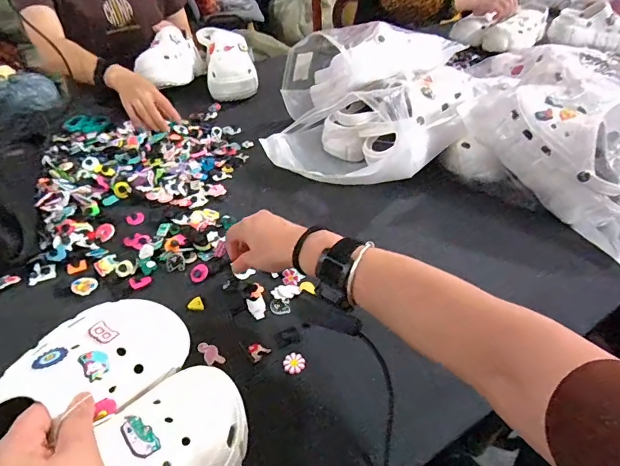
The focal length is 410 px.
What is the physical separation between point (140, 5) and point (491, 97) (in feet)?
2.835

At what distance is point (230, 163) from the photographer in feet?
2.513

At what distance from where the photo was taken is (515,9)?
1110mm

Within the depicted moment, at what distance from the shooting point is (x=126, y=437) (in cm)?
31.8

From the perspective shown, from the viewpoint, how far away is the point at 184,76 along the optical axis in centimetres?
91.6

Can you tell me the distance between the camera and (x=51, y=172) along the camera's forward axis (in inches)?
26.22

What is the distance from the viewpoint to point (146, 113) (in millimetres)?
787

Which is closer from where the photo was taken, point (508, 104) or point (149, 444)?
point (149, 444)

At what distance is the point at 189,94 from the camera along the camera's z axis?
993 mm

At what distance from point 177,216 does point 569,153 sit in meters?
0.592

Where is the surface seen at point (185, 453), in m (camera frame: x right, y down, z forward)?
(-0.100, 0.177, 0.333)

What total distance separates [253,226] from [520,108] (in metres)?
0.444

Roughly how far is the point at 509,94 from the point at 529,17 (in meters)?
0.689

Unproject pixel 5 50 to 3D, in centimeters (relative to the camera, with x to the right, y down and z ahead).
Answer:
(-147.3, -88.2, 200.2)

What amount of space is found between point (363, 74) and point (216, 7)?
189.2 cm

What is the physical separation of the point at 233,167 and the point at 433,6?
825 millimetres

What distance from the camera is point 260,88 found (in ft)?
3.124

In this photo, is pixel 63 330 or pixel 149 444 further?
pixel 63 330

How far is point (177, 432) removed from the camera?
34.1cm

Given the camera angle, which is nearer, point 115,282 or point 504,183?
point 115,282

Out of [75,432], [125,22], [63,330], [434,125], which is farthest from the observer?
[125,22]

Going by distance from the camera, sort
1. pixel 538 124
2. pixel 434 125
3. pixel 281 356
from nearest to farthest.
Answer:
pixel 281 356, pixel 538 124, pixel 434 125

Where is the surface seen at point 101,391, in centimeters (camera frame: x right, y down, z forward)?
(-17.5, 13.3, 34.8)
